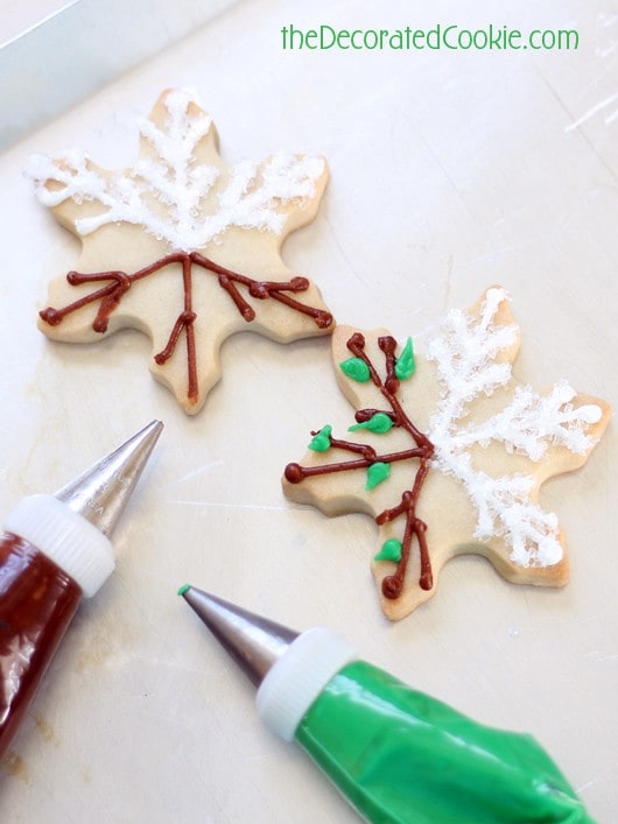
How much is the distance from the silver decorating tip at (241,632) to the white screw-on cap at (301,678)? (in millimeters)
22 mm

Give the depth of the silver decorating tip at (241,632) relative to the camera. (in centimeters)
35.7 cm

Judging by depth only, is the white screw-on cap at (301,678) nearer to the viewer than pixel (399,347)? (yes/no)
yes

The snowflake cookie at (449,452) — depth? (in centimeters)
38.4 cm

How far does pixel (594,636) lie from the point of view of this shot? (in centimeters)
37.5 cm

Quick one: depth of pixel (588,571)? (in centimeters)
38.2 cm

